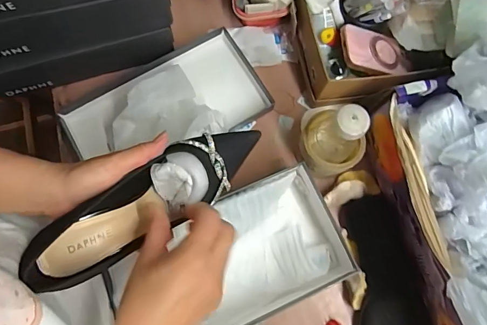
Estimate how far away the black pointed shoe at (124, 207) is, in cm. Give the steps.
Opposite edges: (23, 283), (259, 130)
Physical size across the line of sight ≈ 28.0 cm
Size in the image = √((259 - 23)² + (283 - 130)²) = 281 px
Focal length ≈ 380 px
Distance = focal length · physical size / size in the image = 380 · 28.0 / 281 = 37.9 cm
